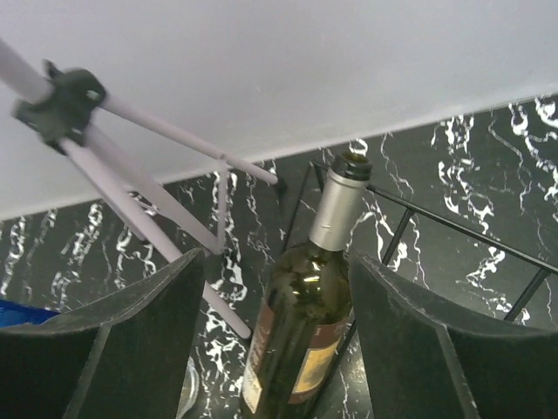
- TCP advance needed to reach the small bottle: 32 mm
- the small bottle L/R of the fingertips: Right
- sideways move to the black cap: 49 mm right
